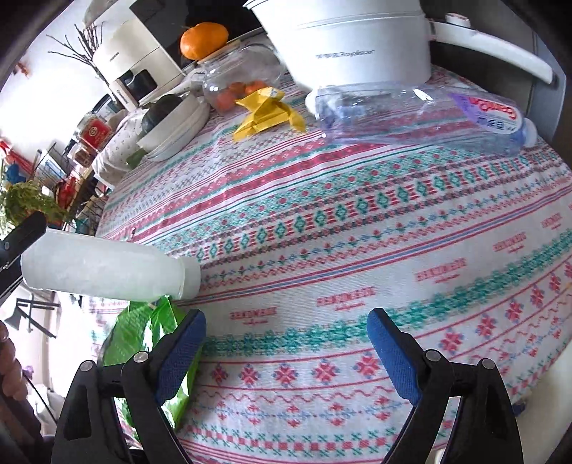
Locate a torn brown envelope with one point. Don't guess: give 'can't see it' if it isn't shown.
can't see it

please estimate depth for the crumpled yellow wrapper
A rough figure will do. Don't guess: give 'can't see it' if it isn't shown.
233 mm

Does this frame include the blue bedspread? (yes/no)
no

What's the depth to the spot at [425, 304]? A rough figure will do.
118 mm

